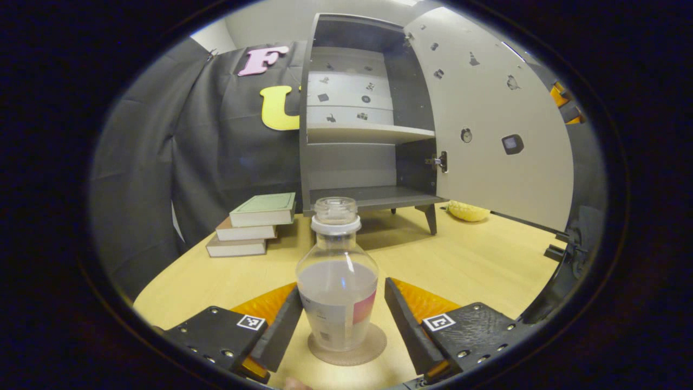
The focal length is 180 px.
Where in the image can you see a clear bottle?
(337, 286)

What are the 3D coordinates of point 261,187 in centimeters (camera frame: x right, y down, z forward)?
(-39.1, -5.7, 75.0)

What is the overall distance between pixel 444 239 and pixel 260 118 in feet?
3.160

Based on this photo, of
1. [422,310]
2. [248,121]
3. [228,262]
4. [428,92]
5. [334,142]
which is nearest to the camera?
[422,310]

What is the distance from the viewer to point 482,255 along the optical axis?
32.4cm

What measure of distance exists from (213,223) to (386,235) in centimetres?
82.4

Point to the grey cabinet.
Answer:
[357,135]

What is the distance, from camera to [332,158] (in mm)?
621

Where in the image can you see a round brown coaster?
(373,346)

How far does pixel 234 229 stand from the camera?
388 mm

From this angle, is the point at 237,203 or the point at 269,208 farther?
the point at 237,203

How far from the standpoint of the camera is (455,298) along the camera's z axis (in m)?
0.210

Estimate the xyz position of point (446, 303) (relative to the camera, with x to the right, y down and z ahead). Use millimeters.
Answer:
(73, 85, 84)

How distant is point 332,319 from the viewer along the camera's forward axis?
10.2 cm

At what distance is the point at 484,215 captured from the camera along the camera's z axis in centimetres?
50.5

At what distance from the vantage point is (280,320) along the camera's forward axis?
0.253 feet

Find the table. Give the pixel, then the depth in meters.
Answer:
[476,259], 0.313 meters

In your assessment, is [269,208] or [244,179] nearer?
[269,208]

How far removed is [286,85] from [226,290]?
3.336 ft

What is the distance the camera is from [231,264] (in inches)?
13.01

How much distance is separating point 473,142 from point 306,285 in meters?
0.422
